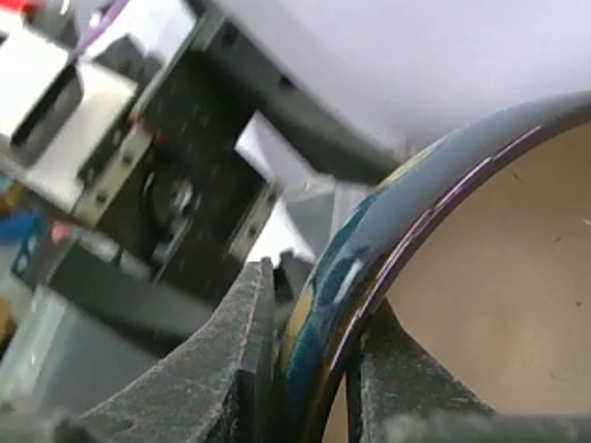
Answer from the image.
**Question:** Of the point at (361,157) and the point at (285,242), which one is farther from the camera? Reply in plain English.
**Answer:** The point at (285,242) lies farther out.

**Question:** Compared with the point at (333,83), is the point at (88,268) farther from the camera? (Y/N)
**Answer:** N.

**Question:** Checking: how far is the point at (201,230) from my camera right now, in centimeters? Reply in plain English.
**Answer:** It's about 34.1 centimetres away.

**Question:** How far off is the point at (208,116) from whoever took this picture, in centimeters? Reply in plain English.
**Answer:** Around 33.4 centimetres.

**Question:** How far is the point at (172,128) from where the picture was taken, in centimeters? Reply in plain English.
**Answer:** The depth is 32.3 centimetres.

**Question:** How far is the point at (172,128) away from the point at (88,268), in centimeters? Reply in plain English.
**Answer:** Roughly 7.2 centimetres.

